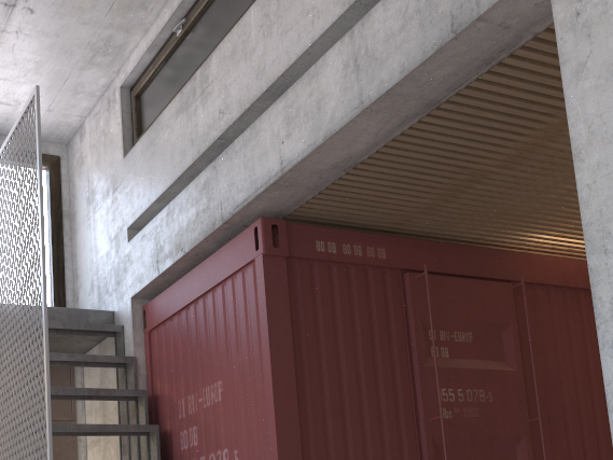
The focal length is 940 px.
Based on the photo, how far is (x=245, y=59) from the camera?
5.87 metres

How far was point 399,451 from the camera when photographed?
5694mm

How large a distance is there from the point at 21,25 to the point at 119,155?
3.89 ft

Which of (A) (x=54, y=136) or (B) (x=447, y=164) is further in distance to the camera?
(A) (x=54, y=136)

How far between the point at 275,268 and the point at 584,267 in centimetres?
262

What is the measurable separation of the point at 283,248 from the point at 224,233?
1.75 ft

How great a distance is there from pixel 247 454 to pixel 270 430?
0.37 meters

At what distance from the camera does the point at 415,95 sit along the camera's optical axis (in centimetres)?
462

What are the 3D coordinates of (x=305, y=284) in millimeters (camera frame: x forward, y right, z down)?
(5752, -6, 331)

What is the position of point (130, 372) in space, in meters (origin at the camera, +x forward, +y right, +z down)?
(7.04, -1.33, 1.06)

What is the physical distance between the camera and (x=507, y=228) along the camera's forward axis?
6.49m

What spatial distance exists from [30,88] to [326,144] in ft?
12.5

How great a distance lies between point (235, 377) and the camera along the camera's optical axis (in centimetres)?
581

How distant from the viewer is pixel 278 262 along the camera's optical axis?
5.68m

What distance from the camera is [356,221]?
6094mm

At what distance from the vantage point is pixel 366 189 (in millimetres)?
5649

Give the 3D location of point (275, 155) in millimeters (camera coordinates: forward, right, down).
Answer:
(5416, -177, -402)

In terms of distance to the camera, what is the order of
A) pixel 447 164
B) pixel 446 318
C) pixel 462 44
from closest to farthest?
pixel 462 44
pixel 447 164
pixel 446 318

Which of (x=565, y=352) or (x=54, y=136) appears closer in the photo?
(x=565, y=352)

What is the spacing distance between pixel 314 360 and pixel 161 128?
2.27 m

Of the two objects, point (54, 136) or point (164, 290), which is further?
point (54, 136)

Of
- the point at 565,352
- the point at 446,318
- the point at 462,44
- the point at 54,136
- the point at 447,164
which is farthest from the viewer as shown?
the point at 54,136

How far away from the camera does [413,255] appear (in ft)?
20.5
